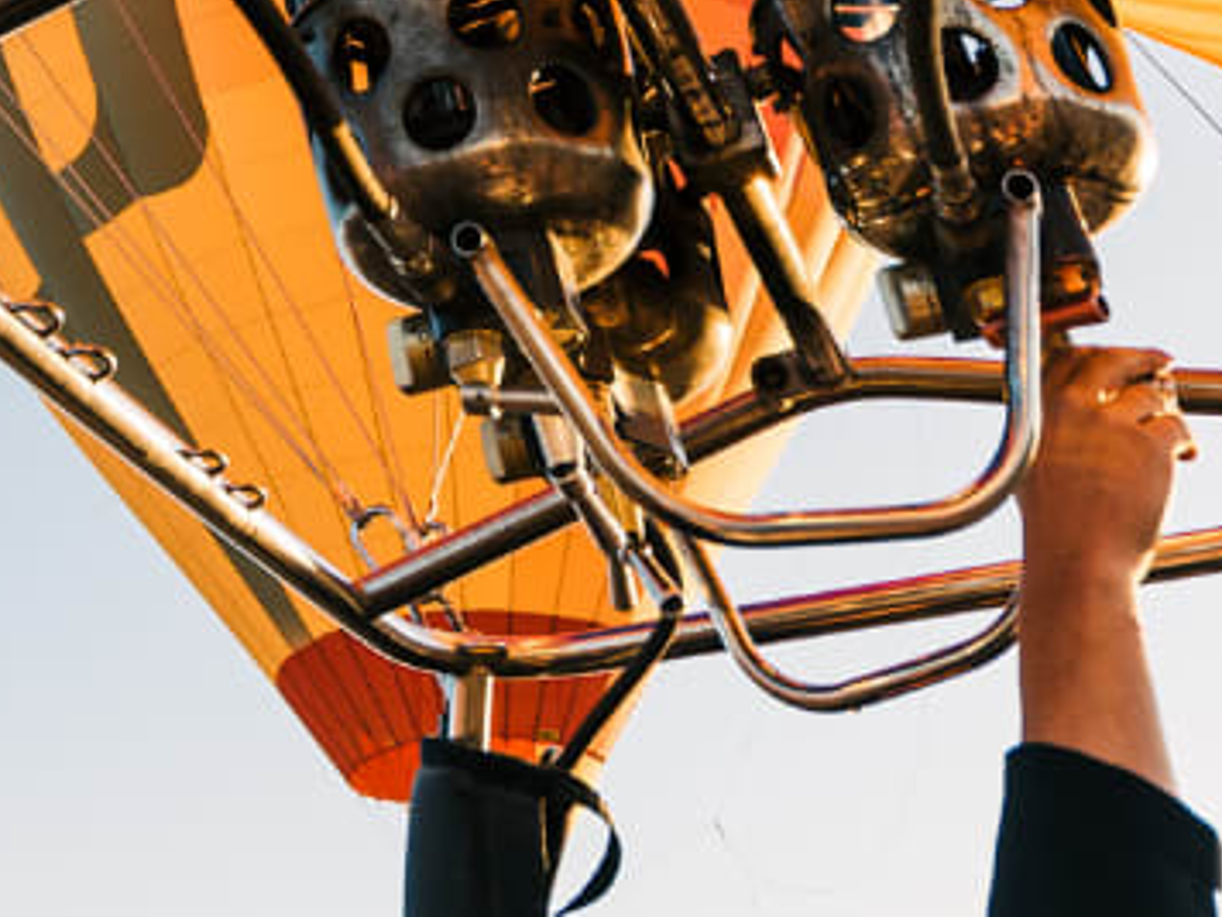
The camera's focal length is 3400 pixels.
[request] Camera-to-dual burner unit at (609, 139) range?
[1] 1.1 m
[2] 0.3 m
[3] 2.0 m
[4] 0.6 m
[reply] [3]
